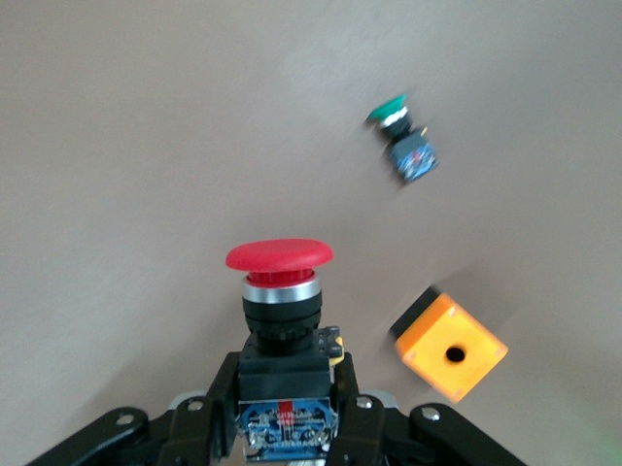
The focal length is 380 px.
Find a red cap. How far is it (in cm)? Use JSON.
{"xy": [275, 262], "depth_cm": 12.7}
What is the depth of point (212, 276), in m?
0.410
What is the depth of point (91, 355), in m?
0.423
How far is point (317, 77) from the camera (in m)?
0.373
